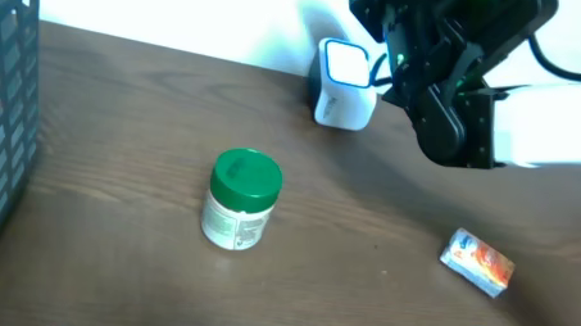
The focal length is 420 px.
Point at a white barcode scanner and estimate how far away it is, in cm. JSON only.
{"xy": [340, 87], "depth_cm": 58.8}
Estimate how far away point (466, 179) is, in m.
0.644
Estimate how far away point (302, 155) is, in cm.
56.7
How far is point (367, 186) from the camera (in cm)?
56.2
